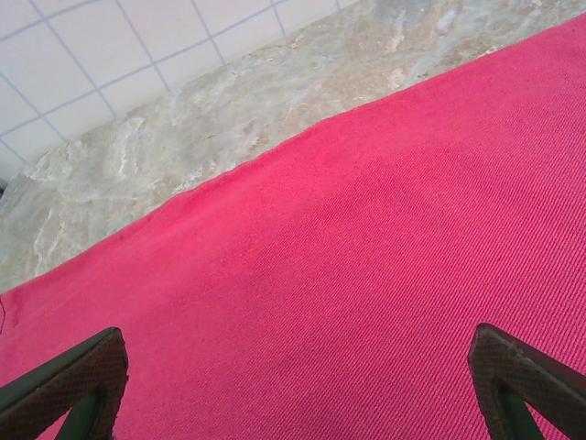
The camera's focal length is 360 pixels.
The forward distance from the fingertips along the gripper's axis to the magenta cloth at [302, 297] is 0.09 metres.
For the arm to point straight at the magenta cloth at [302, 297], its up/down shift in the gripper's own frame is 0.05 metres down.
